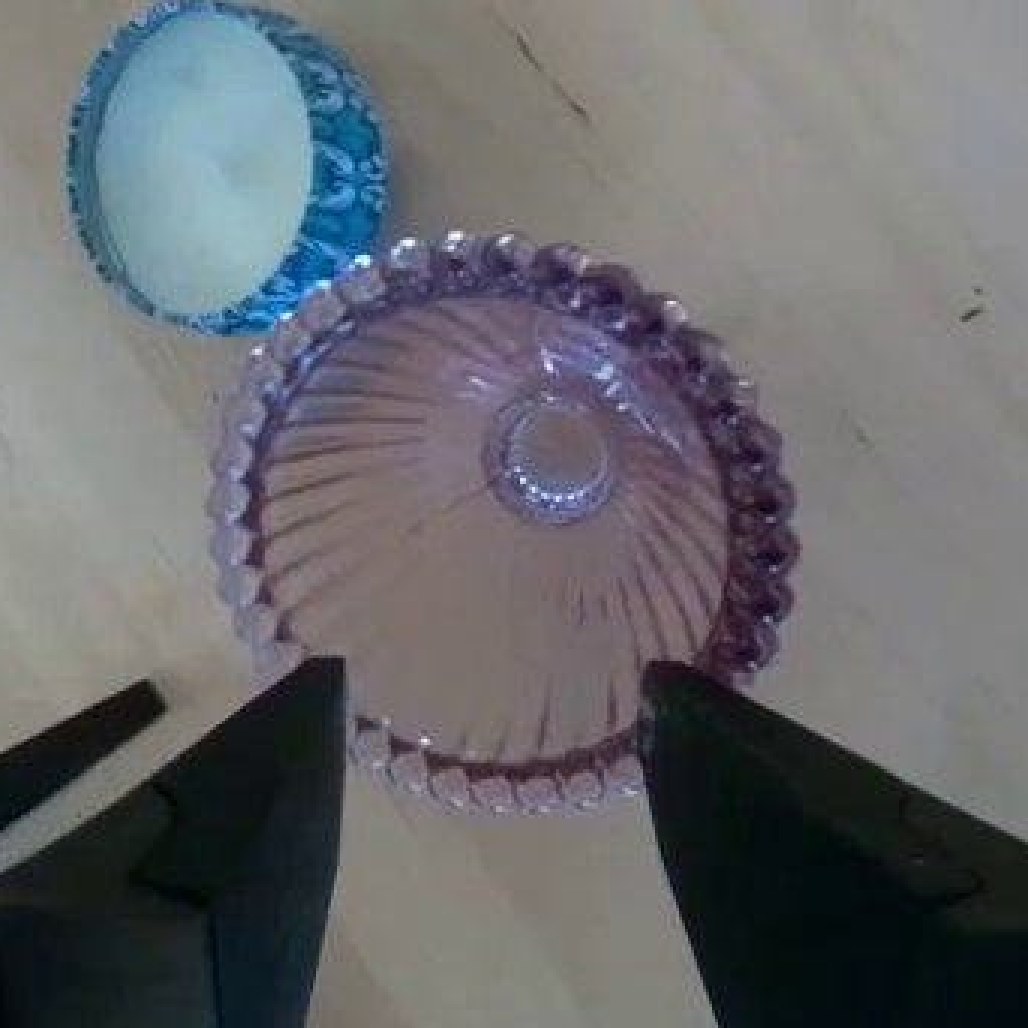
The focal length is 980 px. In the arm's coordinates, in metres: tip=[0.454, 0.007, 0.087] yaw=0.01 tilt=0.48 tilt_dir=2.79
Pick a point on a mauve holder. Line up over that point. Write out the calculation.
Mauve holder: at (509, 512)
Going straight down, the gripper lands at: (565, 650)
Offset right in the picture ≈ -0.011 m
Offset up in the picture ≈ 0.017 m
Picture right, in the arm's axes = (cos(yaw), sin(yaw)) = (cos(0.01), sin(0.01)) = (1.000, 0.010)
Picture up, in the arm's axes = (-sin(yaw), cos(yaw)) = (-0.010, 1.000)
Move = offset right × picture right + offset up × picture up = -0.011 × (1.000, 0.010) + 0.017 × (-0.010, 1.000) = (-0.011, 0.017) m
Target = tip + move = (0.454, 0.007) + (-0.011, 0.017) = (0.443, 0.024) m
Distance to move = √((-0.011)² + 0.017²) = 0.02025 m
Lined up before moving (within 0.02 m)? 0.02025 ≥ 0.02, so no
